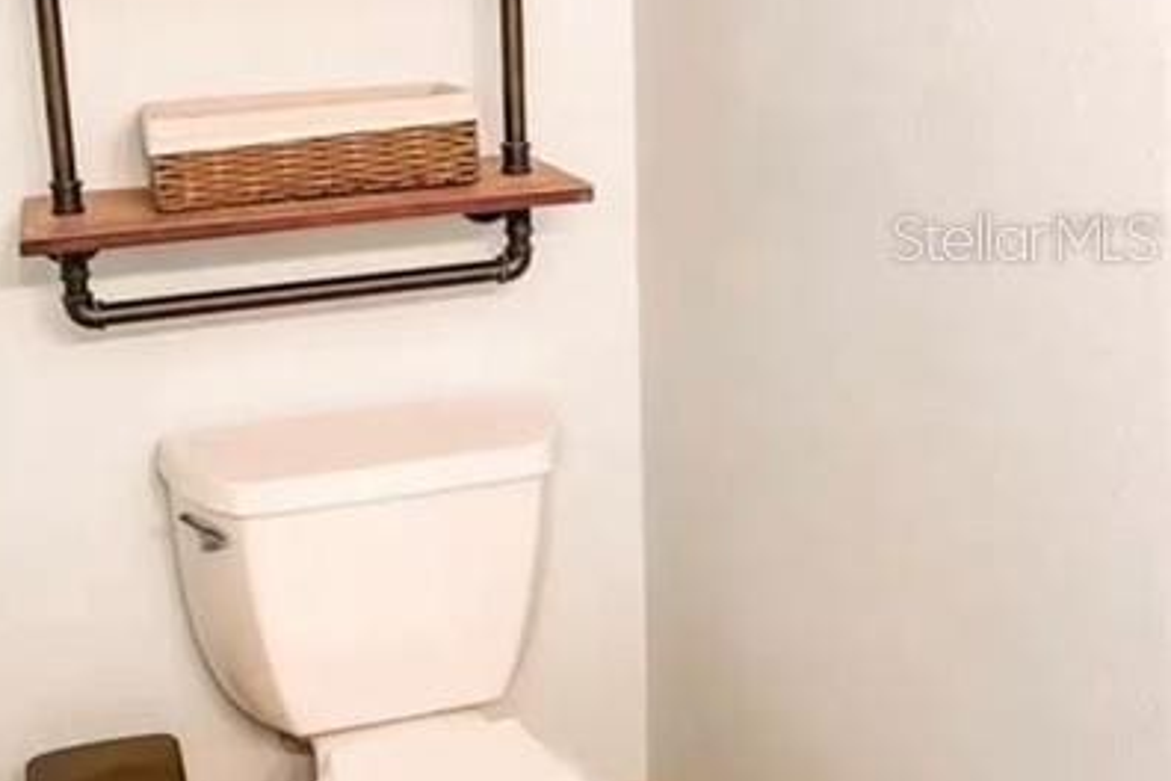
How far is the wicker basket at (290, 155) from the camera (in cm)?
172.1
